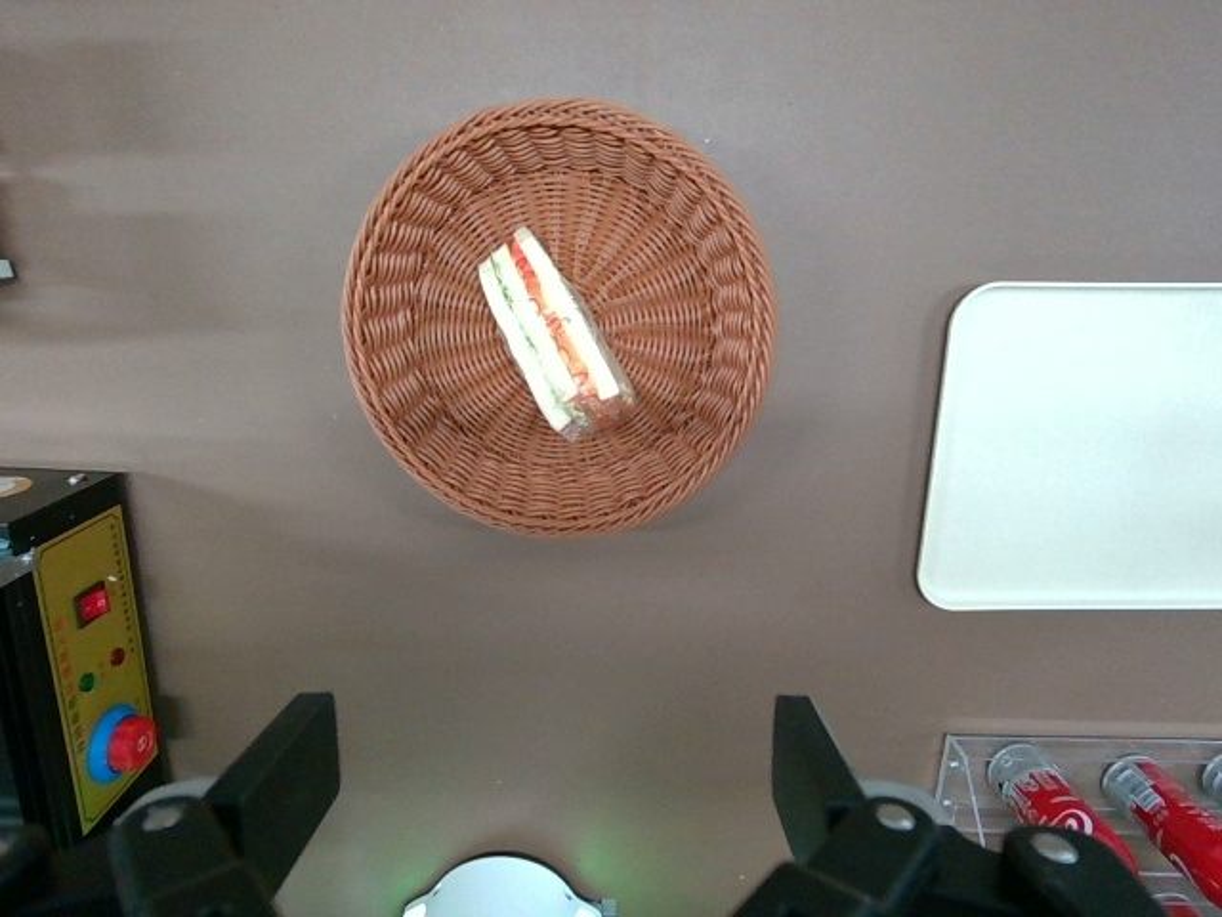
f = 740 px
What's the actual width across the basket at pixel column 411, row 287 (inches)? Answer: roughly 11.5 in
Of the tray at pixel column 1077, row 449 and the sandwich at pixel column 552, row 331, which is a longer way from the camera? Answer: the tray
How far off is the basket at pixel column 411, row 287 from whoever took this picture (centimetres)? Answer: roughly 53.5 cm
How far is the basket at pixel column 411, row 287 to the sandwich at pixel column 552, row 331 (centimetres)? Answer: roughly 13.7 cm
